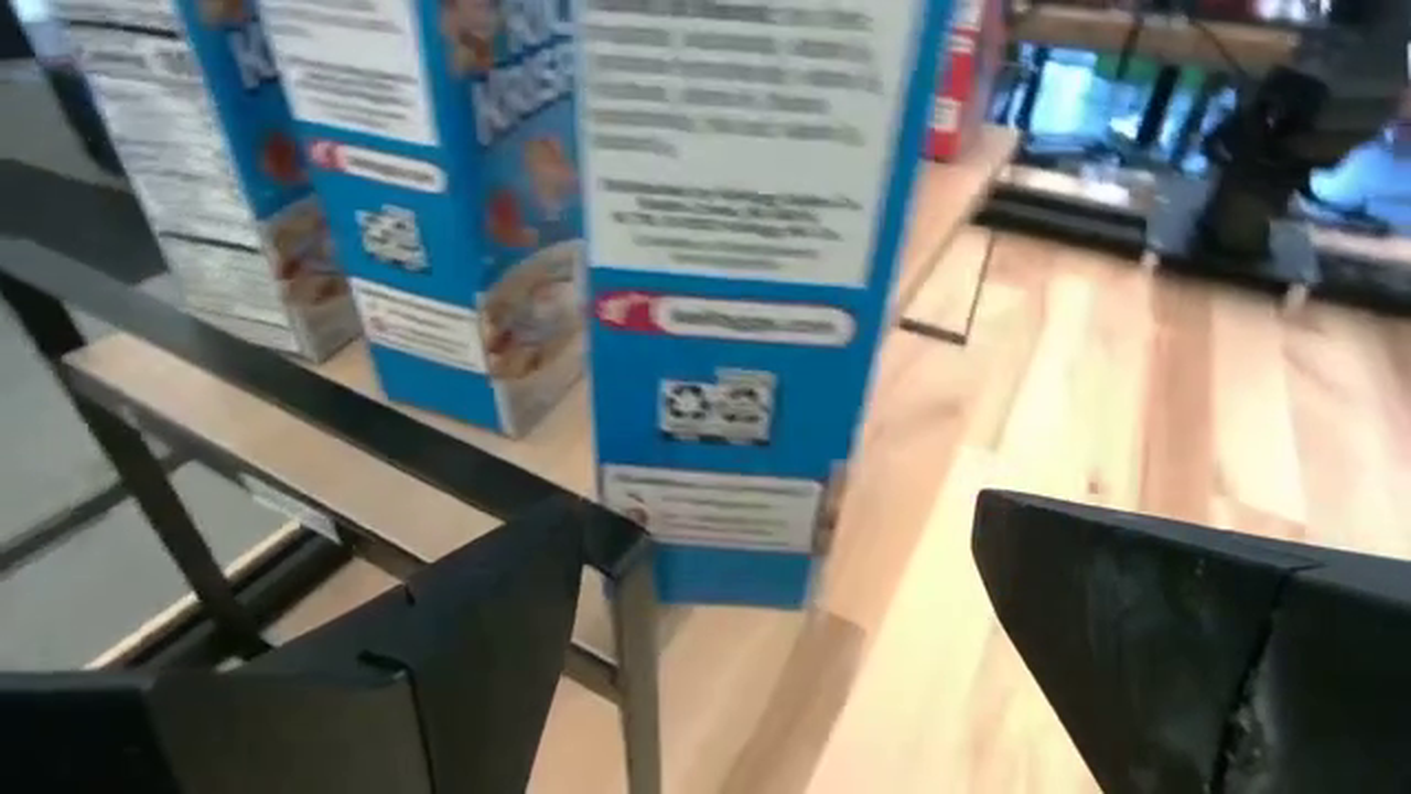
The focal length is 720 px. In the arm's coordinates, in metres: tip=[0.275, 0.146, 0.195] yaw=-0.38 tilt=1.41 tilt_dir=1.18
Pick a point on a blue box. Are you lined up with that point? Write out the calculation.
Blue box: at (739, 290)
Where the gripper would land if lowered vertically: (778, 529)
Offset right in the image ~ -0.008 m
Offset up in the image ~ 0.007 m
Image right, in the arm's axes = (cos(yaw), sin(yaw)) = (cos(-0.38), sin(-0.38)) = (0.929, -0.371)
Image up, in the arm's axes = (-sin(yaw), cos(yaw)) = (0.371, 0.929)
Move = offset right * image right + offset up * image up = -0.008 * (0.929, -0.371) + 0.007 * (0.371, 0.929) = (-0.005, 0.009) m
Goal = tip + move = (0.275, 0.146) + (-0.005, 0.009) = (0.270, 0.155) m
Length of the move = sqrt((-0.005)**2 + 0.009**2) = 0.010 m
Lined up (within 0.02 m)? 0.010 < 0.02, so yes
